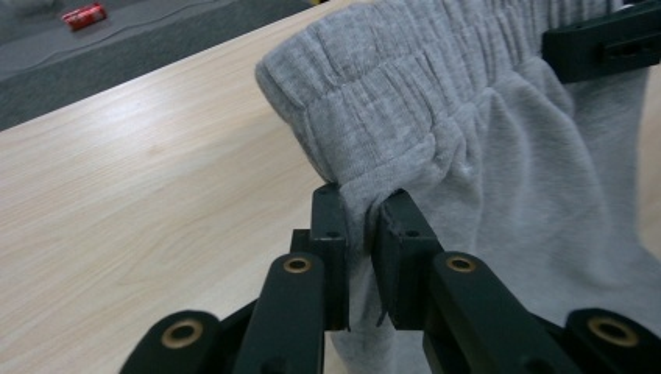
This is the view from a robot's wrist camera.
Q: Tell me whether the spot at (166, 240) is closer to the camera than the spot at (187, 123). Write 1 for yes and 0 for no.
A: 1
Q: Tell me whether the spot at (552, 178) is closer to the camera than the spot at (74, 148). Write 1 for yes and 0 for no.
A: 1
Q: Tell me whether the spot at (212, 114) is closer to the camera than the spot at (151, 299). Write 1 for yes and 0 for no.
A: 0
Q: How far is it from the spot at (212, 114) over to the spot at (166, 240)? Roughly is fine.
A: It comes to 11 cm.
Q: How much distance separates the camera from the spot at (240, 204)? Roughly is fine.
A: Approximately 24 cm.
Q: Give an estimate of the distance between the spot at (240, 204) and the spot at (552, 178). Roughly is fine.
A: approx 19 cm
